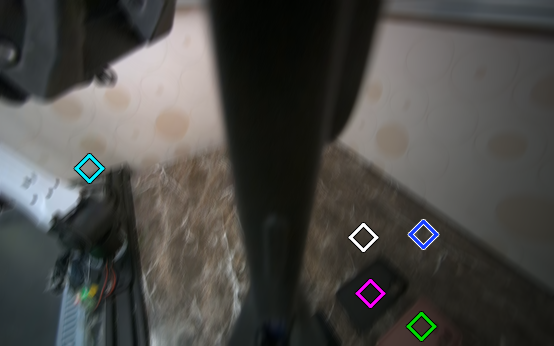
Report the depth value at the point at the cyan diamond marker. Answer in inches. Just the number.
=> 24.1
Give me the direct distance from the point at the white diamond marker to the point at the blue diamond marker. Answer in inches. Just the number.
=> 6.1
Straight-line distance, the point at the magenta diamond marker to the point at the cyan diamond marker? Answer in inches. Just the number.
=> 33.2
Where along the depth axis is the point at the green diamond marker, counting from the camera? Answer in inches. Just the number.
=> 14.3
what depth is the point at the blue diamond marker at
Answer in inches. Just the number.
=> 19.7
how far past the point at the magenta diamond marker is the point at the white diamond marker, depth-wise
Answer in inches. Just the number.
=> 3.6
